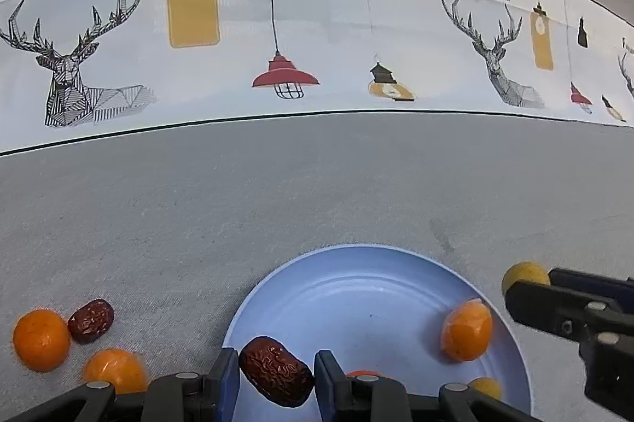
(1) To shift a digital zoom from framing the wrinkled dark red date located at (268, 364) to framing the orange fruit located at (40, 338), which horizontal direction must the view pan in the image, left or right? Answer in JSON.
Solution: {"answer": "left"}
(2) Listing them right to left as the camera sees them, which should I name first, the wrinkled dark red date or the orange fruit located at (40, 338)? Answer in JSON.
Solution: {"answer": "the wrinkled dark red date"}
